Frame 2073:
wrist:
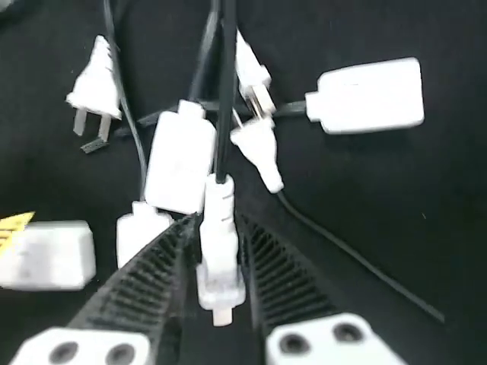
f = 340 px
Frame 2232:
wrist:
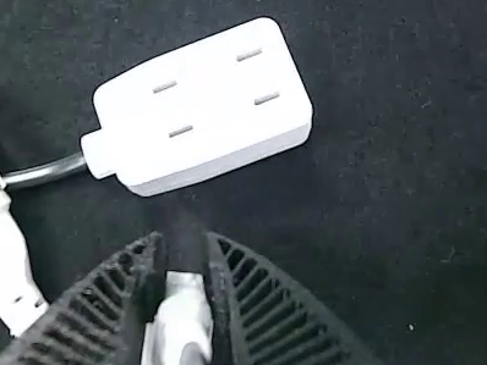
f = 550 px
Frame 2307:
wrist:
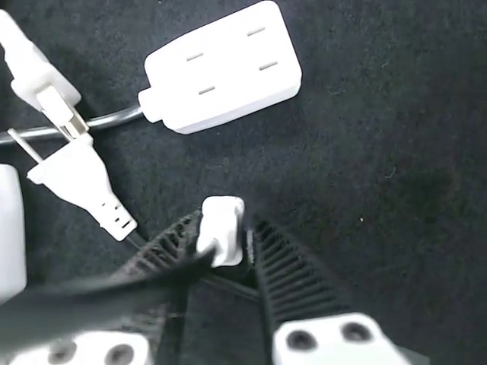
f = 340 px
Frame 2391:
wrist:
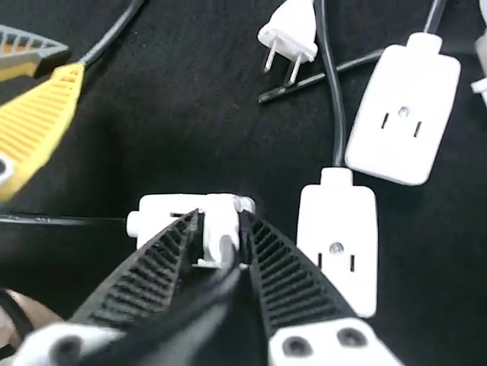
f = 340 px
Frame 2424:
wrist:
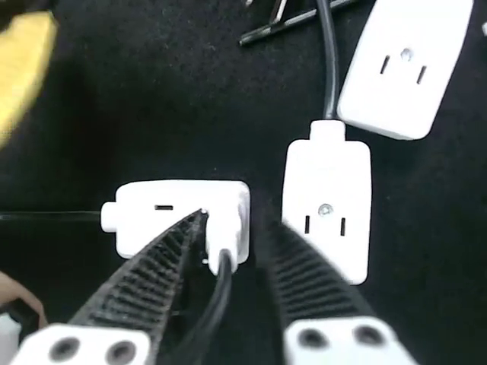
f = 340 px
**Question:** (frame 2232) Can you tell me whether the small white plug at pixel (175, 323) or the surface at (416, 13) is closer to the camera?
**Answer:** the small white plug at pixel (175, 323)

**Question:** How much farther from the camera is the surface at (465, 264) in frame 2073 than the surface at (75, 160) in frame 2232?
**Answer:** 6.3cm

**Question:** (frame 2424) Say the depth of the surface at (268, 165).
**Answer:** about 14.4cm

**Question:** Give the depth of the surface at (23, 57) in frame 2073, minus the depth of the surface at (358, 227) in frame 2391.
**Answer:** 5.4cm

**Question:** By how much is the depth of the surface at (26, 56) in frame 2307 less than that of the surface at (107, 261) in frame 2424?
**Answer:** 3.6cm

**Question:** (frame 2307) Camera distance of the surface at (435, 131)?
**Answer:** about 14.0cm

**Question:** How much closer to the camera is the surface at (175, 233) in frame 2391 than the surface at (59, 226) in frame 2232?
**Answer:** 3.4cm

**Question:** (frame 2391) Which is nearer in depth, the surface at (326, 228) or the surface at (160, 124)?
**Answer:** the surface at (326, 228)

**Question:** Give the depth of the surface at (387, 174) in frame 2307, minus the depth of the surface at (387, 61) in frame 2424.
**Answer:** 2.5cm

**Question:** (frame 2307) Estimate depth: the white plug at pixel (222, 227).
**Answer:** about 12.3cm

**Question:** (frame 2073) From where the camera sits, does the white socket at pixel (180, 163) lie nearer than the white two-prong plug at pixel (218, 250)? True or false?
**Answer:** false

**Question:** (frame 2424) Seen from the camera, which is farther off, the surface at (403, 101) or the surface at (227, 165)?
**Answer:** the surface at (227, 165)

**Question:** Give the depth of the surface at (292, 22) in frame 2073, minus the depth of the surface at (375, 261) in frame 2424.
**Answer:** 5.4cm

